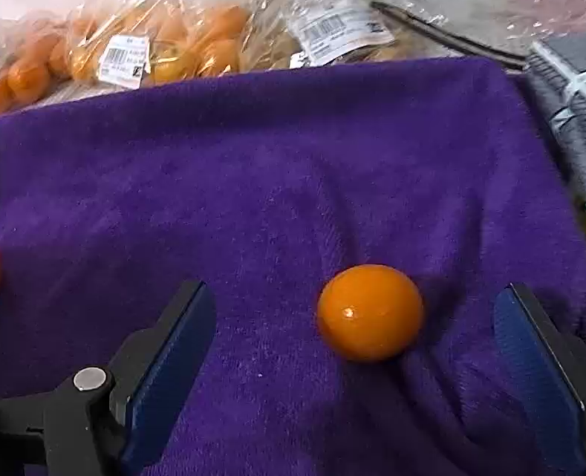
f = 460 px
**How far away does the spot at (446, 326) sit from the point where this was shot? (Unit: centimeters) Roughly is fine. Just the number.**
15

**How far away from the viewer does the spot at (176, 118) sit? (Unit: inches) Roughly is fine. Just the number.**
9

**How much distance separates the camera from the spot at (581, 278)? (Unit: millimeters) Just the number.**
115

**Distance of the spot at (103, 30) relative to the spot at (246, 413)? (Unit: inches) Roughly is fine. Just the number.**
12

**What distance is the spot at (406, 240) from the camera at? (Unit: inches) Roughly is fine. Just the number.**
7

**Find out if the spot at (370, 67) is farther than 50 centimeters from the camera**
no

